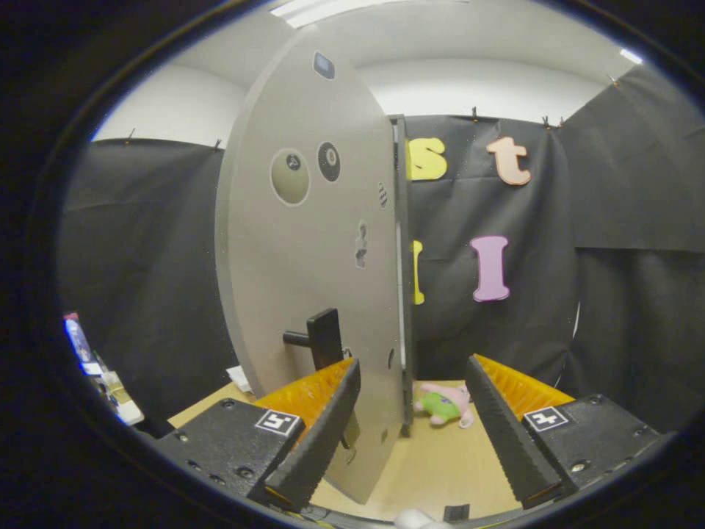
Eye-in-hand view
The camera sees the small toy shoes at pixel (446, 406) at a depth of 56.8 cm.
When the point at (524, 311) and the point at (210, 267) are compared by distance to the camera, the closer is the point at (524, 311).
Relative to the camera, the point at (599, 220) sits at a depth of 51.5 cm.
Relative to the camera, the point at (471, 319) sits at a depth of 89.9 cm.
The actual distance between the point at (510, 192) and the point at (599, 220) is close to 41.1 cm.
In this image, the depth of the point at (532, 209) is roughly 77.7 cm.
